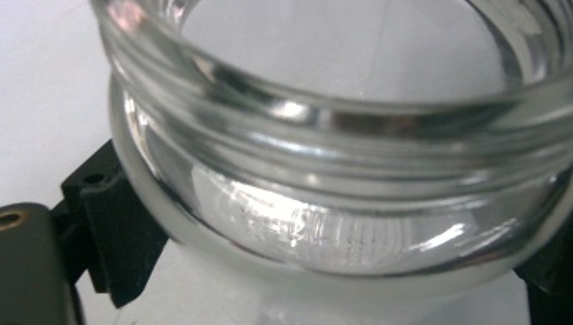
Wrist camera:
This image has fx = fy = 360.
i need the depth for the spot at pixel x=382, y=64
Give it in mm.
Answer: 185 mm.
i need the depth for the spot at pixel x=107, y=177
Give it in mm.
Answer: 78 mm.
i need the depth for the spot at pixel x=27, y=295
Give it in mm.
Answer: 55 mm.
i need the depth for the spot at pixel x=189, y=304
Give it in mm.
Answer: 176 mm.
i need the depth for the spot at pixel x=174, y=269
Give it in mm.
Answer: 185 mm.
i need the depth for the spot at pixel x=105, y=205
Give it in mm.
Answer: 75 mm.
